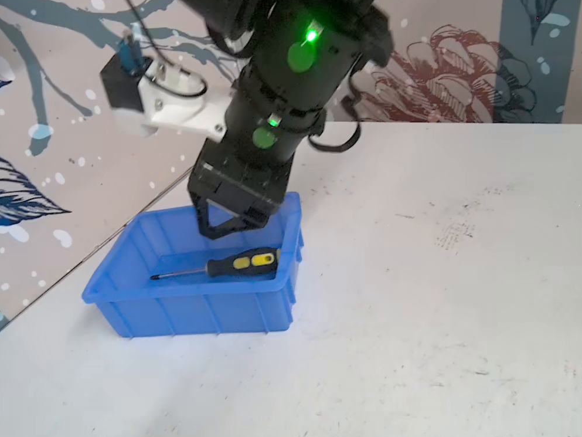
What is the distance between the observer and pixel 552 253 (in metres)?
0.359

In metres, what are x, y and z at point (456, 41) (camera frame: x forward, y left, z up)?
(0.603, -0.234, 0.234)

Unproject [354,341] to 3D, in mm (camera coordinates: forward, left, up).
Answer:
(325, -52, -96)

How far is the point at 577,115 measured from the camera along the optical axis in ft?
1.885

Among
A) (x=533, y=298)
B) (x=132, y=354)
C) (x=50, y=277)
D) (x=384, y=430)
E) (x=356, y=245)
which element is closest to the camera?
(x=384, y=430)

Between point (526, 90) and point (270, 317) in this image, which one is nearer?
point (270, 317)

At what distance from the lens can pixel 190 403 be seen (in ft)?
1.007

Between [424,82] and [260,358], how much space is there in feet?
1.668

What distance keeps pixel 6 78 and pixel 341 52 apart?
450 mm

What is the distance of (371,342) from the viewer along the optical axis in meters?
0.320

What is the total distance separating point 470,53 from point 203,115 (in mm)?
468

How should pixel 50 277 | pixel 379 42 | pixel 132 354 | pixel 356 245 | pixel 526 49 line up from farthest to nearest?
pixel 526 49
pixel 50 277
pixel 356 245
pixel 132 354
pixel 379 42

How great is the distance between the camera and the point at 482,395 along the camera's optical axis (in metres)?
0.268

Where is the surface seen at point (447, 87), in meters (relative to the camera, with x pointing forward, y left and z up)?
(0.643, -0.239, 0.185)

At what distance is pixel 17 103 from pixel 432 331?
0.529 metres

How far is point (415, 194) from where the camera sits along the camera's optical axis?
1.548 feet

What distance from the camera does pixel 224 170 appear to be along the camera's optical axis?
0.277 metres

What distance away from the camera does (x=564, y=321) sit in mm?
302

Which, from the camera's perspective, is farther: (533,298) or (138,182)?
(138,182)

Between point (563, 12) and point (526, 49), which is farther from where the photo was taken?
point (526, 49)

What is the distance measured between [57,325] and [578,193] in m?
0.567

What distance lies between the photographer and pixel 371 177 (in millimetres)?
524

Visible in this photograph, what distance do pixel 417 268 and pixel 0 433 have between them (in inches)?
15.80
